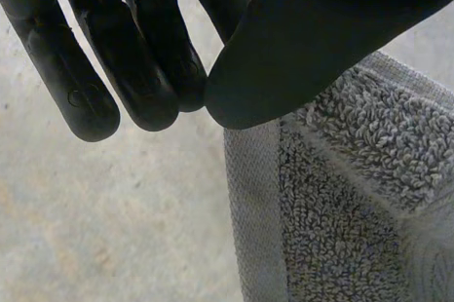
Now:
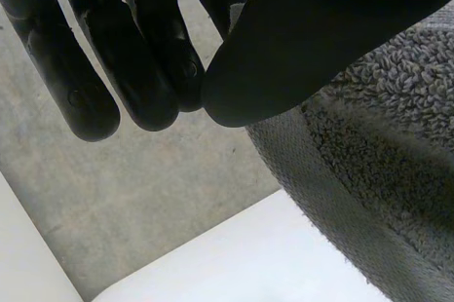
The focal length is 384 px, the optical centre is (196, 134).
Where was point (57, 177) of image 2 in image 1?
out of view
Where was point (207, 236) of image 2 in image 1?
out of view
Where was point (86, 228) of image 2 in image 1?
out of view
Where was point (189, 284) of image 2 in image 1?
out of view
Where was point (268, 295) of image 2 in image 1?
out of view
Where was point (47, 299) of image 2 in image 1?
out of view
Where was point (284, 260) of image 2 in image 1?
out of view
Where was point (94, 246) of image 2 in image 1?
out of view
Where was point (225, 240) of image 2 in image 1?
out of view
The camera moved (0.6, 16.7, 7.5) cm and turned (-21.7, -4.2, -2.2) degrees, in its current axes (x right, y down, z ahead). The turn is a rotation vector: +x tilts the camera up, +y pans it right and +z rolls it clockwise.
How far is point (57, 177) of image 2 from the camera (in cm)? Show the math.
Same point in image 1: out of view, so can't triangulate
Estimated depth ≈ 65.0 cm
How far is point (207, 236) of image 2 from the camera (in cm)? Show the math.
Same point in image 1: out of view, so can't triangulate
Estimated depth ≈ 64.6 cm
